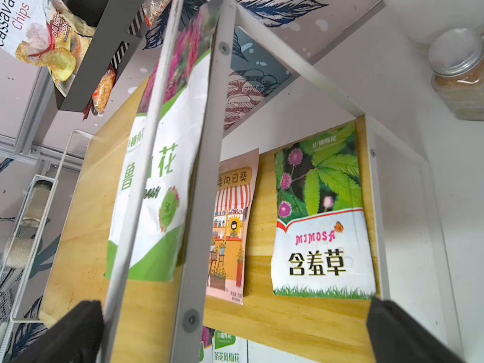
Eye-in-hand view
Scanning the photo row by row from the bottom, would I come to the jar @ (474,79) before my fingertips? no
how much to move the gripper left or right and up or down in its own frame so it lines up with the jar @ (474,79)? 9.0 inches to the right; 1.0 inches up
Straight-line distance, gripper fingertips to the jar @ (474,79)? 12.3 inches
